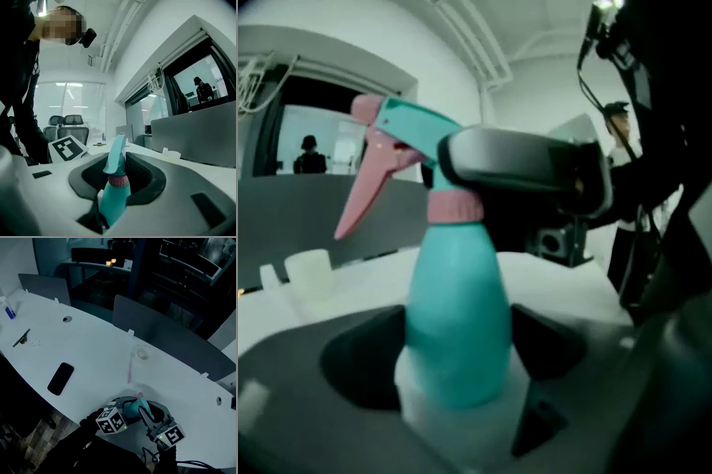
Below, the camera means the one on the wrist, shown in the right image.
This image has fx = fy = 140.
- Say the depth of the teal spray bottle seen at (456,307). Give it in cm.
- I'd say 5.5 cm.
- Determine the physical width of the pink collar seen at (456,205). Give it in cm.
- Approximately 2.1 cm.
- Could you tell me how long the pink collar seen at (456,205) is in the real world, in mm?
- Roughly 36 mm at its longest.
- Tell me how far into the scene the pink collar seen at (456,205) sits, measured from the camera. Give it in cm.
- About 8.1 cm from the camera.
